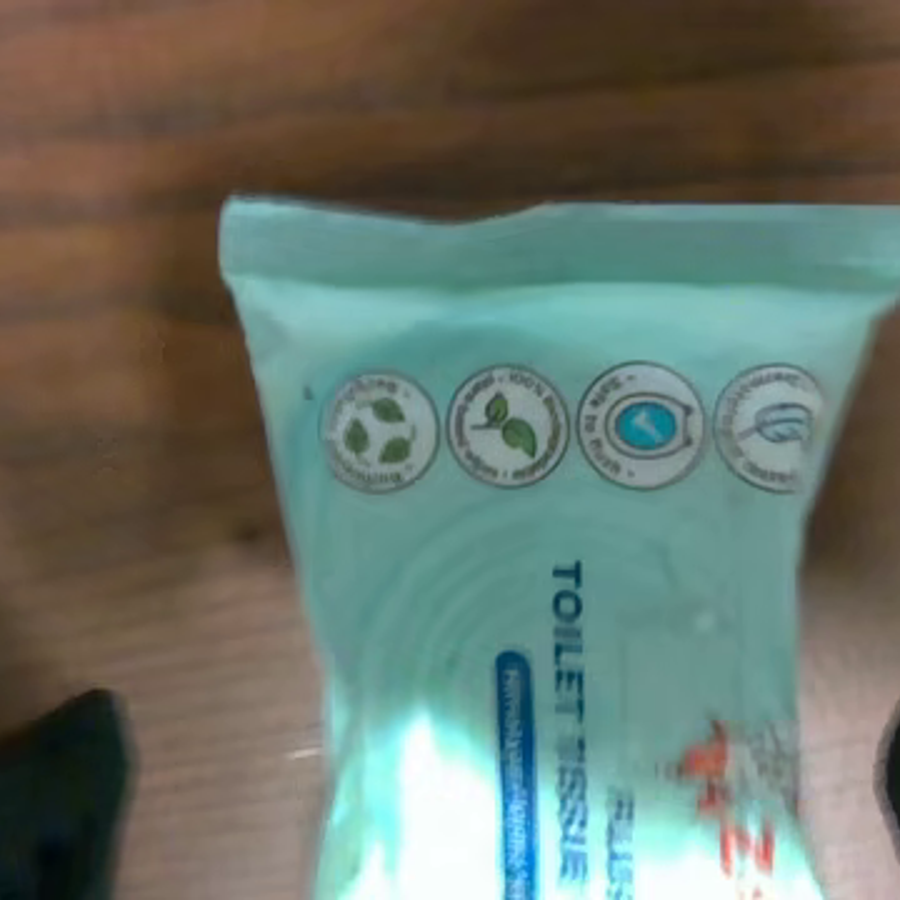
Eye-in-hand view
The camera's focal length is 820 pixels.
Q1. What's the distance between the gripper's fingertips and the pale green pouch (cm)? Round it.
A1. I estimate 4cm.

